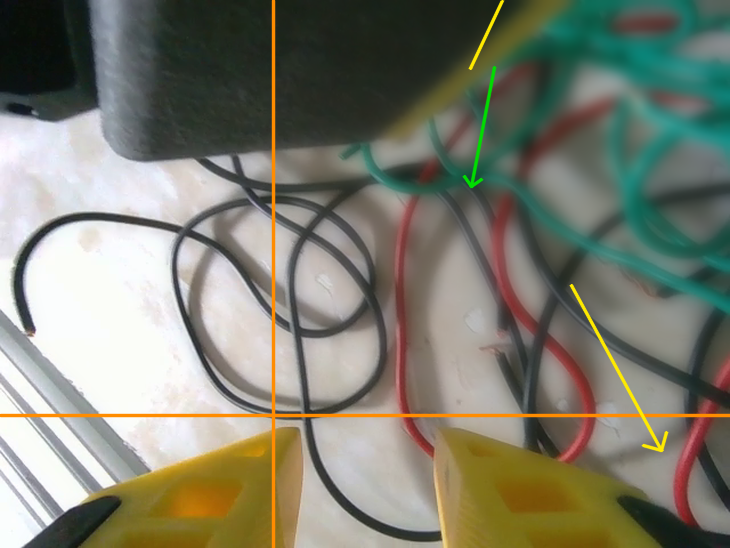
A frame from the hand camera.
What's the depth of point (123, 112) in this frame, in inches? about 1.9 in
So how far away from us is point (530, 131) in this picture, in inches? about 5.0 in
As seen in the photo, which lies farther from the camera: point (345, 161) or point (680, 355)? point (345, 161)
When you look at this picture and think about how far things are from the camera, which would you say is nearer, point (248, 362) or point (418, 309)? point (418, 309)
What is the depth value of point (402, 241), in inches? about 5.8 in
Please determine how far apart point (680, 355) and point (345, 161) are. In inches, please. about 4.7 in
